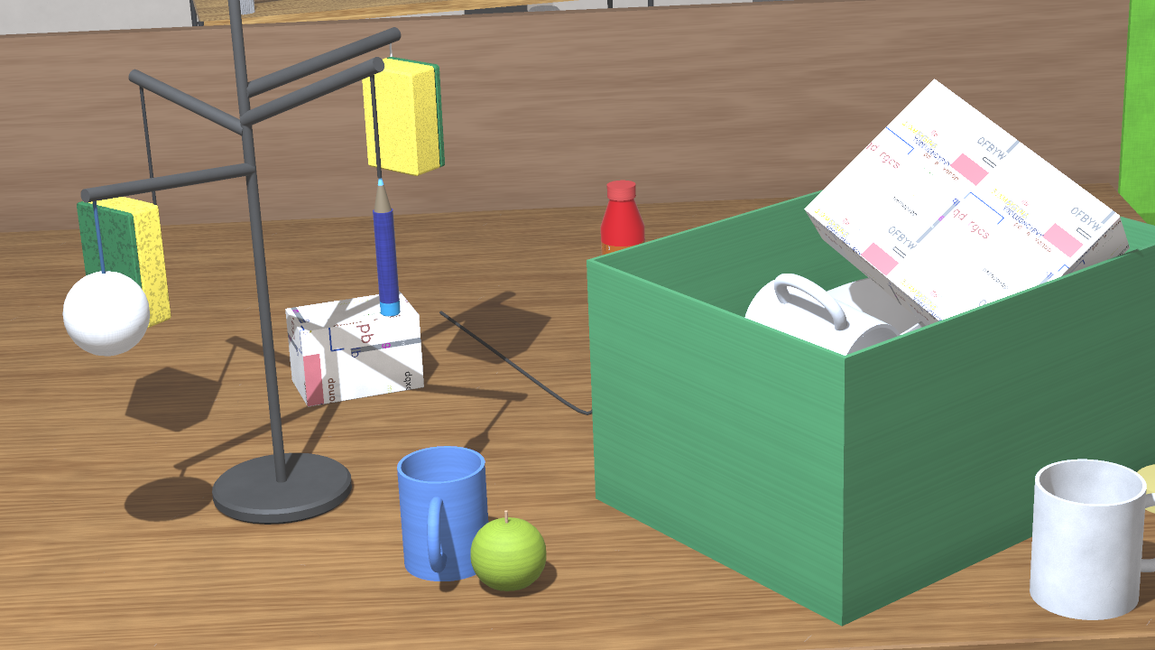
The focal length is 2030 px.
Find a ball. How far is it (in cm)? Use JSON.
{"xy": [106, 313], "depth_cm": 156.0}
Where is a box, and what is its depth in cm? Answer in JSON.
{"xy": [959, 211], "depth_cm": 167.3}
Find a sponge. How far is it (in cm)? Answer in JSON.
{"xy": [128, 247], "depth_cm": 176.6}
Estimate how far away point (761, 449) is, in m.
1.566
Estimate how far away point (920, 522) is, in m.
1.570
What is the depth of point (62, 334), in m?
2.190
